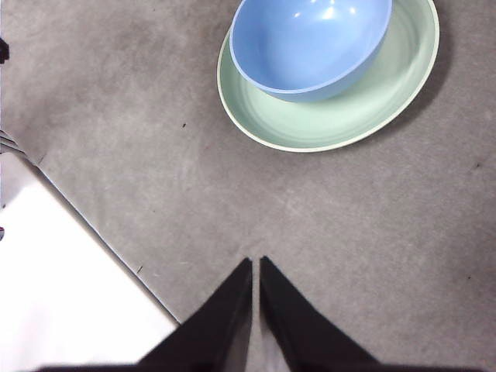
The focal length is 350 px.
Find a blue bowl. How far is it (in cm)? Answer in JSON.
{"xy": [302, 50], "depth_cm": 34.1}
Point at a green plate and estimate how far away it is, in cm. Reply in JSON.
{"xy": [333, 123], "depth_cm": 31.3}
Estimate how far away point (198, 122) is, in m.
0.376
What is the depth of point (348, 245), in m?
0.284
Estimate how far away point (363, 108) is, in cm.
30.3
